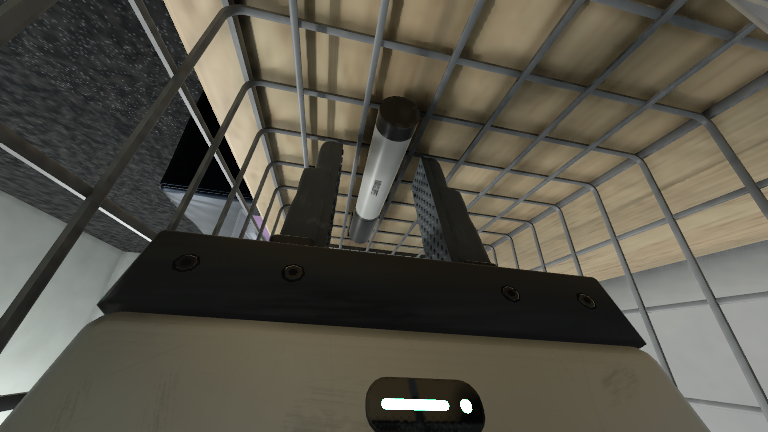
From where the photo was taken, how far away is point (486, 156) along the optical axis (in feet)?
0.510

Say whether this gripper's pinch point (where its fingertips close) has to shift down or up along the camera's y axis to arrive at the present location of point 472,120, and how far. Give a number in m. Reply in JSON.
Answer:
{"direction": "up", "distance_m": 0.019}

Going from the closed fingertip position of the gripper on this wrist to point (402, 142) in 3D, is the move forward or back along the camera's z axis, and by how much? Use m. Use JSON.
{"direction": "back", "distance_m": 0.033}

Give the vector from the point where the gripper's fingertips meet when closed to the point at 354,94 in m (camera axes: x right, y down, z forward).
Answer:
(-0.010, -0.027, -0.028)

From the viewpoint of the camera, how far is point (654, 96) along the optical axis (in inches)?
4.36

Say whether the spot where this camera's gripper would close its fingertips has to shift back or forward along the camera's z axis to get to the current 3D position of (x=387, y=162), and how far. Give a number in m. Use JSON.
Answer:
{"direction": "back", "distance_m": 0.021}

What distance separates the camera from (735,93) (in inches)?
4.35

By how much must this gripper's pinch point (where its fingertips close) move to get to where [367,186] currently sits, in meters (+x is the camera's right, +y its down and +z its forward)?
(-0.006, 0.011, 0.002)

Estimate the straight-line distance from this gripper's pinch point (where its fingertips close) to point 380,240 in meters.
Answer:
0.139

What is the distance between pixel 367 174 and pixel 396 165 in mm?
19

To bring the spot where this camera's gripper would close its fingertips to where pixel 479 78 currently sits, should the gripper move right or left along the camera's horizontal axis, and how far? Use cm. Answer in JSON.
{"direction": "right", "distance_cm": 4.1}

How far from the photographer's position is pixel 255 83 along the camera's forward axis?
0.376 ft

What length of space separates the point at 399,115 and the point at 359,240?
0.124 metres

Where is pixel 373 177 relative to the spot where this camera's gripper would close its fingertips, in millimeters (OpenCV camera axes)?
(-3, 7, -8)

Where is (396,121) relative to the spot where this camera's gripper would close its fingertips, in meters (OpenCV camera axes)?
(0.007, -0.011, -0.040)

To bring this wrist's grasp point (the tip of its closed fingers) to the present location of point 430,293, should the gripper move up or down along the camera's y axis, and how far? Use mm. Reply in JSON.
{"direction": "down", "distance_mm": 44}

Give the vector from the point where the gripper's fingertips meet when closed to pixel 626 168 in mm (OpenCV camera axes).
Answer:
(134, 1, 1)

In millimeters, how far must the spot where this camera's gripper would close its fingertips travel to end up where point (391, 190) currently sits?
44

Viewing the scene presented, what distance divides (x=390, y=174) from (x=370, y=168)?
0.41 inches

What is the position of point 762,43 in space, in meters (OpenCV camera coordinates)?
(0.124, -0.056, 0.091)
